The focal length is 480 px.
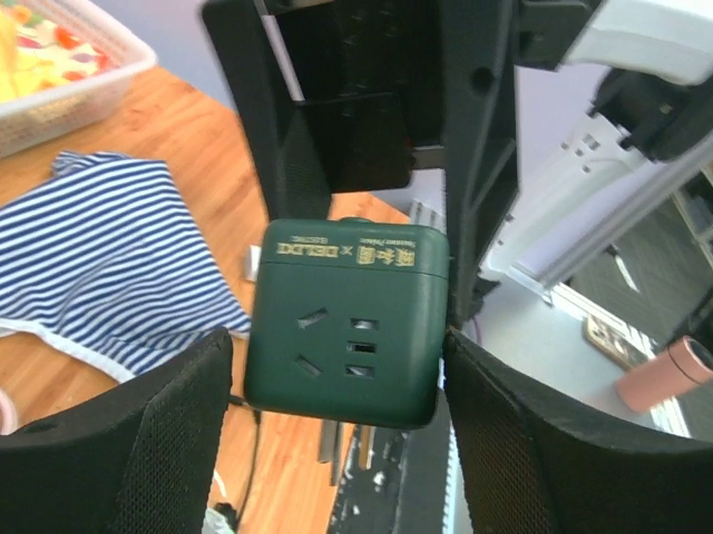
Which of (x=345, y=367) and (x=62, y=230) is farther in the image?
(x=62, y=230)

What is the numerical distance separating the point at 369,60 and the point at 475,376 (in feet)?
0.427

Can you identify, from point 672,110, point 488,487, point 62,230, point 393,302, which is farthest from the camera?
point 62,230

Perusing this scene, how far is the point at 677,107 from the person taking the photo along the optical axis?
419 millimetres

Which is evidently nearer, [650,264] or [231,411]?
[231,411]

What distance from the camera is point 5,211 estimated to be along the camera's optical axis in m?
0.423

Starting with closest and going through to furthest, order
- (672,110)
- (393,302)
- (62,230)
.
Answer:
(393,302) → (672,110) → (62,230)

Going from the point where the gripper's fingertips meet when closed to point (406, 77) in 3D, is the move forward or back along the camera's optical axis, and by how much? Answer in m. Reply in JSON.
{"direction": "forward", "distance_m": 0.039}

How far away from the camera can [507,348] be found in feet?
2.418

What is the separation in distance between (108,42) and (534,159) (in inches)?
25.74

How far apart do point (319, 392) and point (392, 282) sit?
3.6 centimetres

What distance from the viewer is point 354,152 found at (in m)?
0.216

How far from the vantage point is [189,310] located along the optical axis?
0.485m

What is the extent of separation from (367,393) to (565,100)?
2.478ft

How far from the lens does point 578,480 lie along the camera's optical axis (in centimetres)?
6.3

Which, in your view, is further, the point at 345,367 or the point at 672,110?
the point at 672,110

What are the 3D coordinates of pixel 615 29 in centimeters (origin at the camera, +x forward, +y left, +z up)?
(31.5, -16.6, 15.3)

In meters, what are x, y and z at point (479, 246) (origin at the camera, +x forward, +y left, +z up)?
(0.187, -0.047, 0.008)

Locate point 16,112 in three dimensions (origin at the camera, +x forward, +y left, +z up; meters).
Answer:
(0.432, 0.317, 0.144)

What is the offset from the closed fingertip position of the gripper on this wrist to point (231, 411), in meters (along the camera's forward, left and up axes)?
(0.305, 0.114, -0.118)

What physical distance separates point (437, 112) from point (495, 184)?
38mm

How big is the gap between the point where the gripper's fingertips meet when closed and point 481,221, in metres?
0.080

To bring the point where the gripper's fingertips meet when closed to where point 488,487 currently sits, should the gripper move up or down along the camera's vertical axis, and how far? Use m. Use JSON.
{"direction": "down", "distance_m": 0.026}

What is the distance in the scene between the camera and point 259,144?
0.181 metres

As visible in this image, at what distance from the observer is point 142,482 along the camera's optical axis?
0.257 ft

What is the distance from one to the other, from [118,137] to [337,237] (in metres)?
0.600

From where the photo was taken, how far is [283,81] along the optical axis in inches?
7.26
